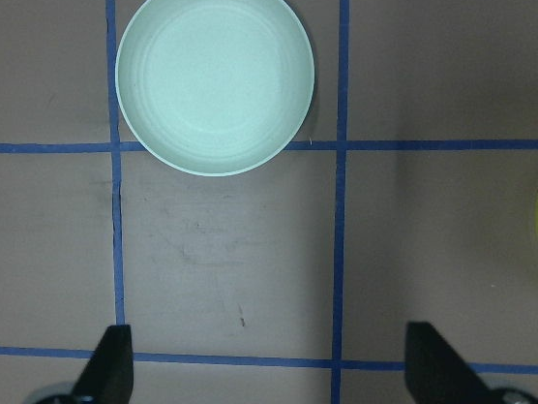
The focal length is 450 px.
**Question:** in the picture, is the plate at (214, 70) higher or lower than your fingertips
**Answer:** Higher

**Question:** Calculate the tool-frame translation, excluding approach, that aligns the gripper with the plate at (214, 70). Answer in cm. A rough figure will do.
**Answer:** 3 centimetres left / 13 centimetres up

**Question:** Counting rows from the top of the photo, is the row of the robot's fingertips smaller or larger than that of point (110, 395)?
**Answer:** Smaller

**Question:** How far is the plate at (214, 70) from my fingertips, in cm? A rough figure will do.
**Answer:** Around 35 centimetres

